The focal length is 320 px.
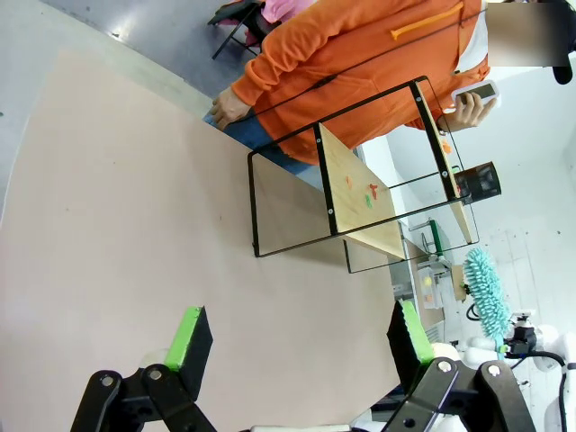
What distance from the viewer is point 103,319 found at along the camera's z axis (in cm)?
30.4

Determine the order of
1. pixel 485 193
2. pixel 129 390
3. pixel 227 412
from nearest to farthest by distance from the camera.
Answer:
pixel 129 390
pixel 227 412
pixel 485 193

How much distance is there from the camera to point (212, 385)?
398 millimetres

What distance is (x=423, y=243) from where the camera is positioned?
9.076ft

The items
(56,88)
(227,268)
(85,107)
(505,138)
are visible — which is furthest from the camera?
(505,138)

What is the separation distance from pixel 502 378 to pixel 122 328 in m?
0.357

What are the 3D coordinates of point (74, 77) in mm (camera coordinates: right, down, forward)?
(-297, -209, 332)

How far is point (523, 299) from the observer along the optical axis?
312.6 cm

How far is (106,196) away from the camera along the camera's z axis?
35.0 cm

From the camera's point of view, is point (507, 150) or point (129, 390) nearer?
point (129, 390)

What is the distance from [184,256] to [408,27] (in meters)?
0.547

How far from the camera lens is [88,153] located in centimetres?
33.9

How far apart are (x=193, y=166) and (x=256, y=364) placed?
1.087ft

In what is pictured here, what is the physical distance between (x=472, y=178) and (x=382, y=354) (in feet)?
1.996

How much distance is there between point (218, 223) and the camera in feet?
1.673

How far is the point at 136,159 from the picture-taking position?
0.403m

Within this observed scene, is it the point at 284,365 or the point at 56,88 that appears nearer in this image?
the point at 56,88

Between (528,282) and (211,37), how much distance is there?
13.523 feet

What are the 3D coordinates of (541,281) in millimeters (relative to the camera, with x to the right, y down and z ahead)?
(2910, 574, 3030)

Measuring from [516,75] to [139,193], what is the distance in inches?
116.51

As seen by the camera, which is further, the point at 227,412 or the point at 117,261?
the point at 227,412

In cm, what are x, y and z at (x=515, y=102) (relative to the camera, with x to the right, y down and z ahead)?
(207.3, -122.5, 238.7)

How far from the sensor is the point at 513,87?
2230 millimetres
